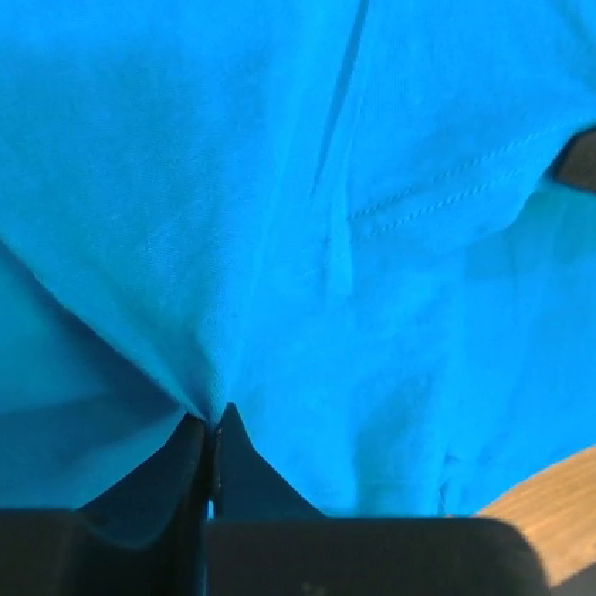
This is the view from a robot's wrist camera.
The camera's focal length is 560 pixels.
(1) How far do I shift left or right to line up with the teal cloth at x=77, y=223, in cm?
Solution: 3.2 centimetres to the left
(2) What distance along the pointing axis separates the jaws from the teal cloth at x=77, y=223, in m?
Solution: 0.023 metres
